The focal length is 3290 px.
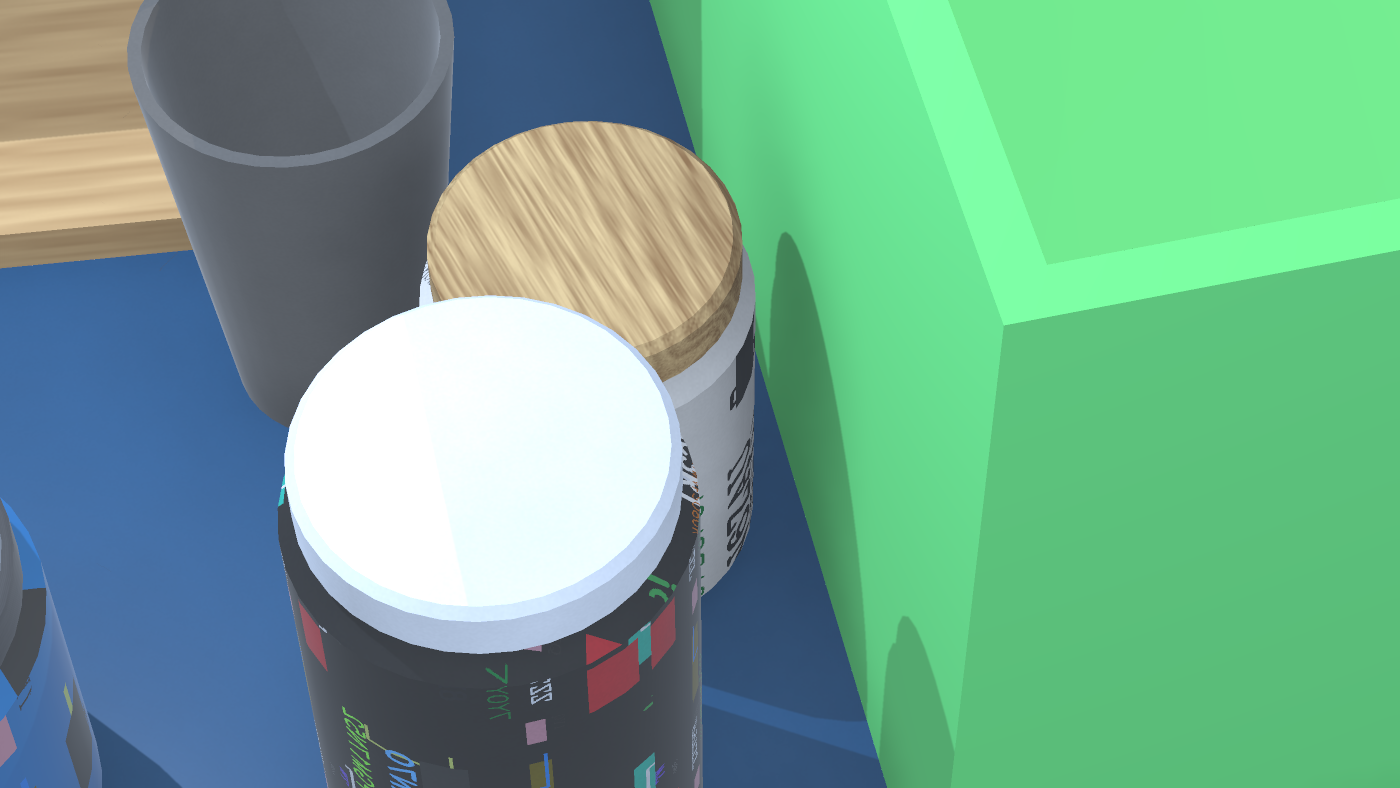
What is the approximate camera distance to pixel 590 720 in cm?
62.6

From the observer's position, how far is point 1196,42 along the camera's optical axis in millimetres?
858

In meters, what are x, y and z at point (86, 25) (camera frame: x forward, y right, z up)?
(0.851, -0.159, 0.095)

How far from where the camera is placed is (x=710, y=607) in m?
0.761

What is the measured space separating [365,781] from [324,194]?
0.130 metres

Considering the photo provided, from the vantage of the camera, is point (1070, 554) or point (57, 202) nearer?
point (1070, 554)

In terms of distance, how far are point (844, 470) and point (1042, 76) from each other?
0.183 metres

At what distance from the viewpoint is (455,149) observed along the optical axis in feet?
2.763

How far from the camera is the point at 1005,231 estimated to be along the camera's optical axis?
544mm

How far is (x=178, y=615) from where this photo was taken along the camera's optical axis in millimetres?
760

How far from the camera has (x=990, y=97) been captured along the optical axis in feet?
2.781

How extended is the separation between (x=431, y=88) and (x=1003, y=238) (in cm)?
19.8

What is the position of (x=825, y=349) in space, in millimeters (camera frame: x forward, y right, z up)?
(704, 27, 10)

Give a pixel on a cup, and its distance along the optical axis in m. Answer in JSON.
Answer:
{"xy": [309, 215], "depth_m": 0.708}

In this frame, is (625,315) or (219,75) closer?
(625,315)

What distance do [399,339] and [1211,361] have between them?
0.531 ft

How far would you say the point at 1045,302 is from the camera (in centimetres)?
53.5

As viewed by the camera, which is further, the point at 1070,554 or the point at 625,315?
the point at 625,315
